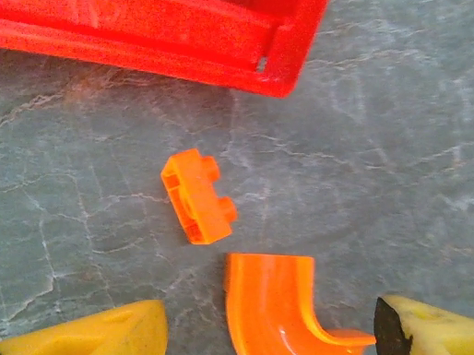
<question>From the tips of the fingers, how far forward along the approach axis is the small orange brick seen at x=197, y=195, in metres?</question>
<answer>That'd be 0.037 m.</answer>
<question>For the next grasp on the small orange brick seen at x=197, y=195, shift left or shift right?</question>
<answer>The small orange brick seen at x=197, y=195? left.</answer>
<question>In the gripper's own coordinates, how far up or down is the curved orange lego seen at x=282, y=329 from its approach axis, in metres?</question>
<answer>Shift 0.042 m down.</answer>
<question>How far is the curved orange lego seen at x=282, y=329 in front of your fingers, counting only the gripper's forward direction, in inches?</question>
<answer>About 1.3 in along the axis.</answer>
